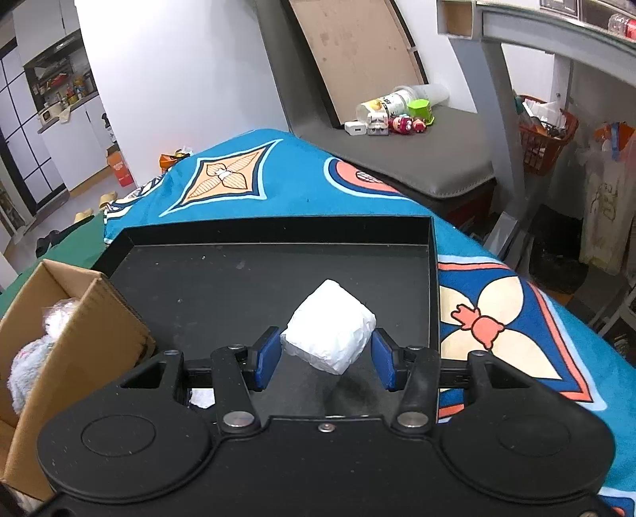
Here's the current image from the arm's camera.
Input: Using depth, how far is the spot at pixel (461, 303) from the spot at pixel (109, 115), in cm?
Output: 152
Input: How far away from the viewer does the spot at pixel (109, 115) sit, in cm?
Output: 97
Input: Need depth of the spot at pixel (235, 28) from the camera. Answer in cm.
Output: 106
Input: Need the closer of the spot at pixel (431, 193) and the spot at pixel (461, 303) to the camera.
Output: spot at pixel (461, 303)
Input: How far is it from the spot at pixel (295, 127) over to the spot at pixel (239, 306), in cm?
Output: 50
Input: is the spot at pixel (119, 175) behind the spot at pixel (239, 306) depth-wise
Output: Yes
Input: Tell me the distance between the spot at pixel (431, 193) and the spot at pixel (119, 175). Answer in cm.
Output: 206
